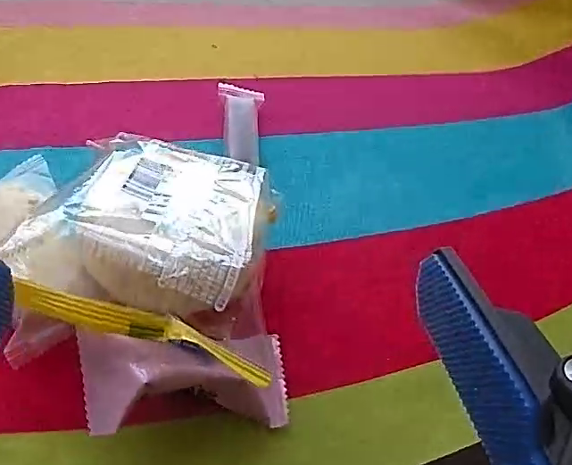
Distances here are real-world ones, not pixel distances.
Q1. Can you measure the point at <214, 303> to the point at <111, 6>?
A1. 22.2 cm

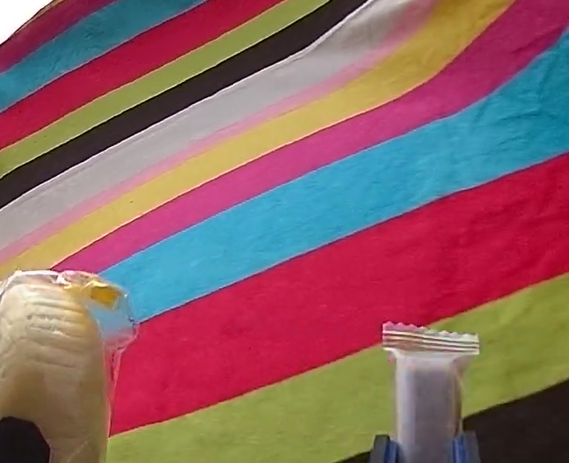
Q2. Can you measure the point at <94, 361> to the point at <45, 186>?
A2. 44.0 cm

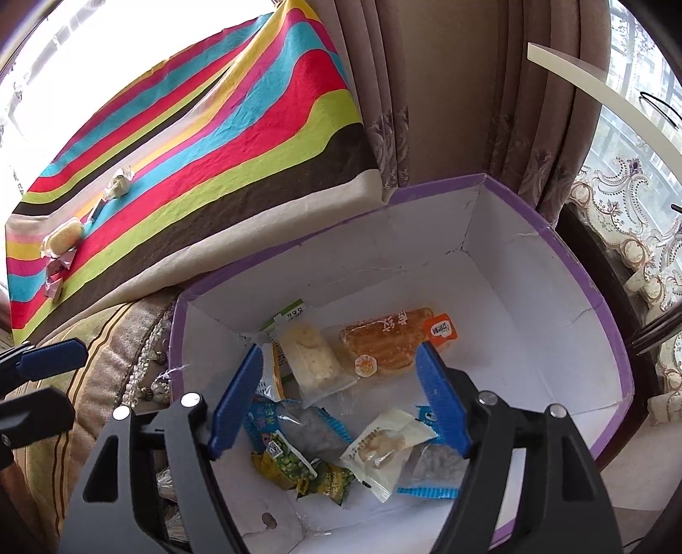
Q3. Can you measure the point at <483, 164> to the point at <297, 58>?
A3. 80.0 cm

